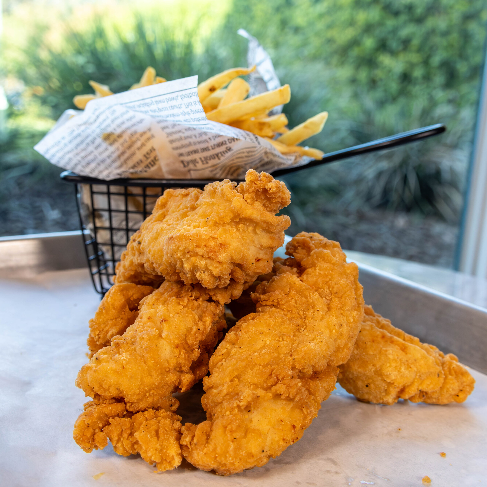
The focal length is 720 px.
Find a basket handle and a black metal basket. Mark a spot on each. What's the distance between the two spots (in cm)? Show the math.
Basket handle: at (370, 146), depth ≈ 43.4 cm
Black metal basket: at (140, 199), depth ≈ 45.8 cm
Offset in the image plane ≈ 14.6 cm
Depth offset = 45.8 - 43.4 = 2.4 cm
Distance = √(offset in the image plane² + depth offset²) = √(14.6² + 2.4²) = 14.8 cm
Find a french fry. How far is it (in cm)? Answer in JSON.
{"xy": [251, 106], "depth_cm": 41.7}
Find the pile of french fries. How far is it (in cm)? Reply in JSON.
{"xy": [238, 108], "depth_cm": 41.7}
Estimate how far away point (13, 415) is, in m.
0.34
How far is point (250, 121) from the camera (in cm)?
43.4
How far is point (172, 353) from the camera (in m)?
0.32
